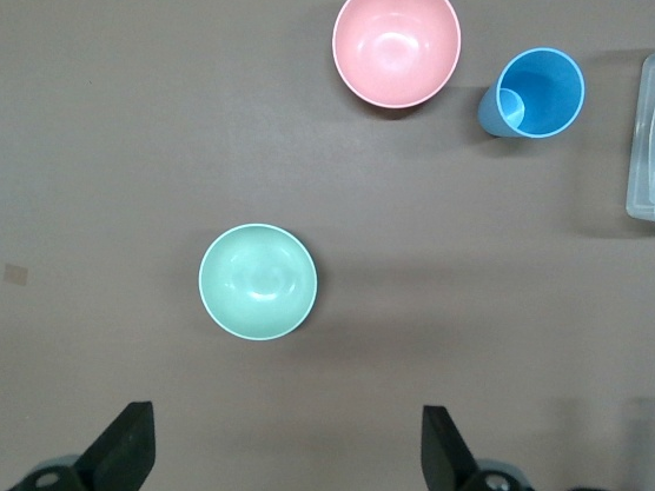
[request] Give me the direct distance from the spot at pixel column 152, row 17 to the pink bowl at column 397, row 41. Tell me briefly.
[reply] Roughly 28.9 cm in a straight line.
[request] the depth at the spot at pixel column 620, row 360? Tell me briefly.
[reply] 56.7 cm from the camera.
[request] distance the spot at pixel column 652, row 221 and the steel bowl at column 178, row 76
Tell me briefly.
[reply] I don't see the steel bowl anywhere in the frame.
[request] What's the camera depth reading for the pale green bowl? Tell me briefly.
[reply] I'd estimate 56.4 cm.
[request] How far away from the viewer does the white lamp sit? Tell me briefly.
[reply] I can't spot any white lamp.
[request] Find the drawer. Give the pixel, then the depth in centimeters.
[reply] I can't see the drawer here.
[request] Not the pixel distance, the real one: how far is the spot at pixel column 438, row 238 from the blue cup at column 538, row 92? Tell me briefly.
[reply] Somewhere around 19.3 cm.
